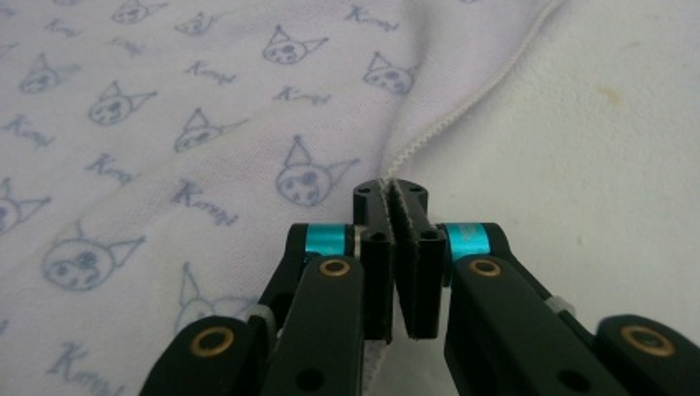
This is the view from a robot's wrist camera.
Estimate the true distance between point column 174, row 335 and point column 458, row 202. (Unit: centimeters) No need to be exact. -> Around 9 centimetres.
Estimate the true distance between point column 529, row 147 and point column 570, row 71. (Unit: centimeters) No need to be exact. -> Around 4 centimetres.
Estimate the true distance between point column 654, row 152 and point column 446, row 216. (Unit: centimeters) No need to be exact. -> Around 8 centimetres.
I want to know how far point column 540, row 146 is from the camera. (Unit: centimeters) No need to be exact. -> It's roughly 13 centimetres from the lens.
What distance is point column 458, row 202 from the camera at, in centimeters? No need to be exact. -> Roughly 12 centimetres.
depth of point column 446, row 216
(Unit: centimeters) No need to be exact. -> Point column 446, row 216 sits about 11 centimetres away.
